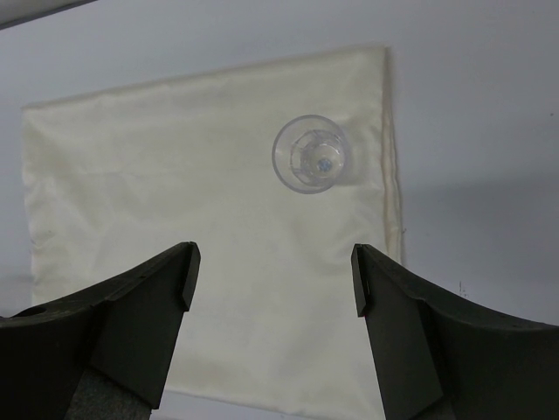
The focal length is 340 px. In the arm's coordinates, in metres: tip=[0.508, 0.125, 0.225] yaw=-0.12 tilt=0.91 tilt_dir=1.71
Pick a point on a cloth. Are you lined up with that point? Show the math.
Cloth: at (141, 170)
Where the gripper would land if it went straight down: (344, 226)
Offset right in the image ~ -0.240 m
Offset up in the image ~ 0.062 m
Image right, in the arm's axes = (cos(yaw), sin(yaw)) = (cos(-0.12), sin(-0.12)) = (0.993, -0.120)
Image up, in the arm's axes = (-sin(yaw), cos(yaw)) = (0.120, 0.993)
Move = offset right * image right + offset up * image up = -0.240 * (0.993, -0.120) + 0.062 * (0.120, 0.993) = (-0.231, 0.090) m
New position = tip + move = (0.508, 0.125) + (-0.231, 0.090) = (0.277, 0.215) m
Length of the move = sqrt((-0.231)**2 + 0.090**2) = 0.248 m
Lined up (within 0.02 m)? 0.248 >= 0.02, so no
